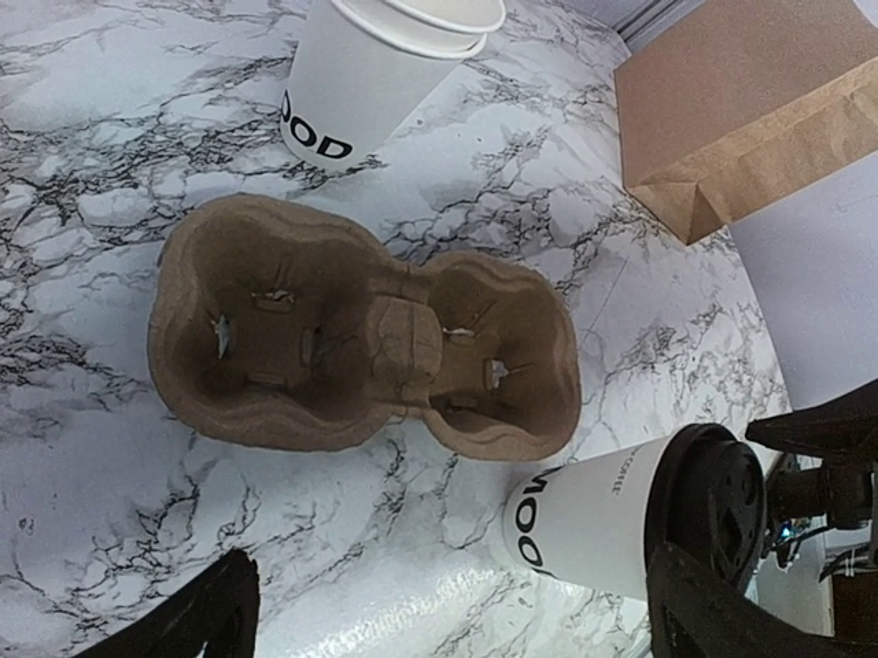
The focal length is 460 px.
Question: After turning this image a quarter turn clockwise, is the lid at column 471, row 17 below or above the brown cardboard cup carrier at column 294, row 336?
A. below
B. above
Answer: A

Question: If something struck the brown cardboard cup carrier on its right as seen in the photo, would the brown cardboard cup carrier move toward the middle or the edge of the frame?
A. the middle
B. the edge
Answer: B

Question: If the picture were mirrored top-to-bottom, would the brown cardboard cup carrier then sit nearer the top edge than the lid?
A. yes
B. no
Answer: A

